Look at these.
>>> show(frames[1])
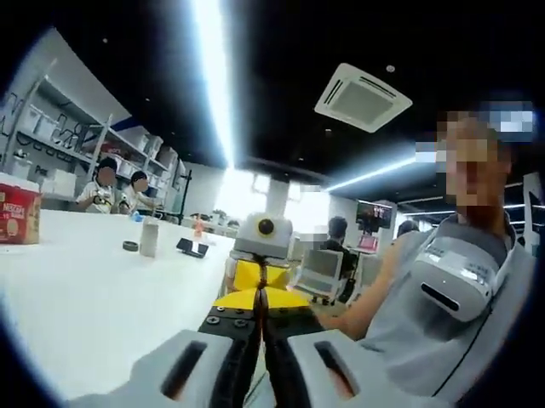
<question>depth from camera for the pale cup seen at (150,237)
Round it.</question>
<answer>About 2 feet from the camera.</answer>
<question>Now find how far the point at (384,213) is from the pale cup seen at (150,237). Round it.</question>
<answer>Looks like 10 feet.</answer>
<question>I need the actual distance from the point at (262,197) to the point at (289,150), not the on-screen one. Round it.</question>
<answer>Roughly 6 feet.</answer>
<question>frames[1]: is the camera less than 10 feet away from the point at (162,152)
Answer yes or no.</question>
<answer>no</answer>
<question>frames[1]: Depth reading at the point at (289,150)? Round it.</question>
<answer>Somewhere near 13 feet.</answer>
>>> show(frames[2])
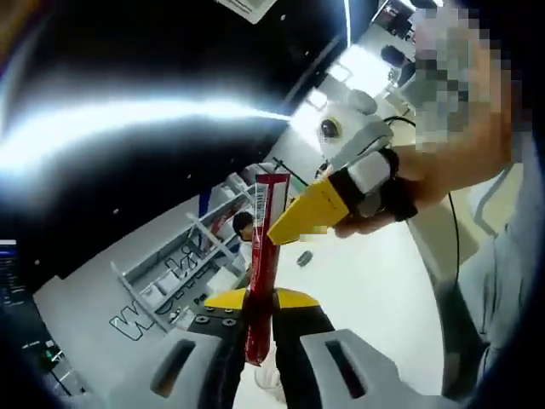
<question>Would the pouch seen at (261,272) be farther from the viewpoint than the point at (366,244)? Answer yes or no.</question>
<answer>no</answer>
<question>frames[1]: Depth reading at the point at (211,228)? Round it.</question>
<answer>The depth is 11 feet.</answer>
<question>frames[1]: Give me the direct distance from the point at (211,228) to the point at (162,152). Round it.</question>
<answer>9 feet or so.</answer>
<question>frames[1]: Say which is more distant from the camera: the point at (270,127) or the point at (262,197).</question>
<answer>The point at (262,197) is farther.</answer>
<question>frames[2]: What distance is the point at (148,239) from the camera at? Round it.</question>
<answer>It's about 9 feet away.</answer>
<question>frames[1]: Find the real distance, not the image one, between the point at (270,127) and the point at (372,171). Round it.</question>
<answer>About 8 feet apart.</answer>
